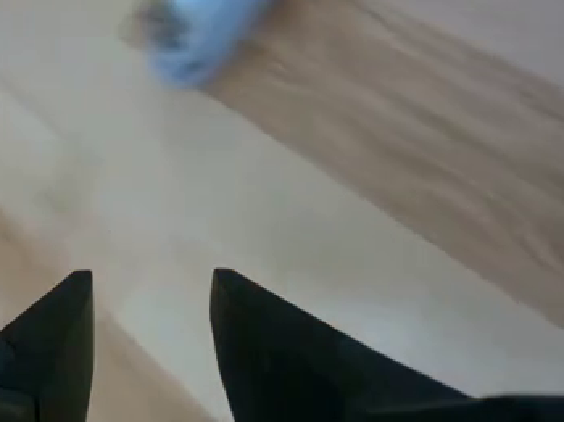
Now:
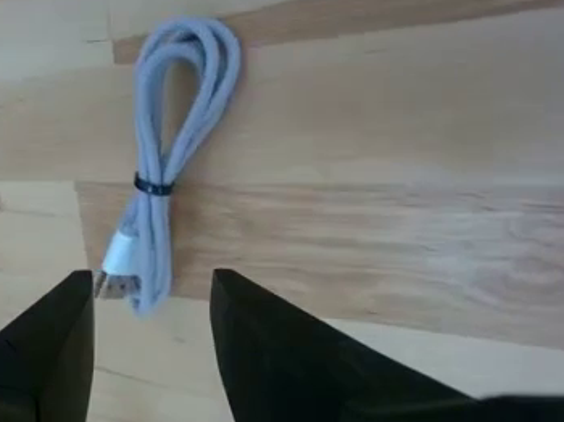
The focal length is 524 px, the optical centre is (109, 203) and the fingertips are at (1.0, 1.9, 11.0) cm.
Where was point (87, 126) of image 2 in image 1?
out of view
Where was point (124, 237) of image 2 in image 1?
out of view
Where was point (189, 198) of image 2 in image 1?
out of view
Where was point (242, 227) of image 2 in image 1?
[335, 49]
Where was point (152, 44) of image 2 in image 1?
out of view
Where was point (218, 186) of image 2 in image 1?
out of view
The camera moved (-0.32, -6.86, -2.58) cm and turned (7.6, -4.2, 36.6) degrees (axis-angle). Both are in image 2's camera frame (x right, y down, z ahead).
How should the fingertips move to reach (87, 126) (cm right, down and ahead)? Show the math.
In image 1: out of view, so can't triangulate
Depth by eye ≈ 20.3 cm
Right of the camera = (x - centre x) * depth / focal length = (87 - 109) * 20.3 / 524 = -0.9 cm
Down from the camera = (y - centre y) * depth / focal length = (126 - 203) * 20.3 / 524 = -3.0 cm
Offset = (right, down, depth) - fingertips = (-0.9, -3.0, 20.3) - (1.0, 1.9, 11.0) = (-1.9, -4.9, 9.3) cm
Would the fingertips close on that exact spot? no
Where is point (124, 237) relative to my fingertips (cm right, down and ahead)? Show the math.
In image 1: out of view, so can't triangulate
Depth by eye ≈ 18.3 cm
Right of the camera = (x - centre x) * depth / focal length = (124 - 109) * 18.3 / 524 = 0.5 cm
Down from the camera = (y - centre y) * depth / focal length = (237 - 203) * 18.3 / 524 = 1.2 cm
Offset = (right, down, depth) - fingertips = (0.5, 1.2, 18.3) - (1.0, 1.9, 11.0) = (-0.5, -0.7, 7.3) cm
Would the fingertips close on that exact spot? no
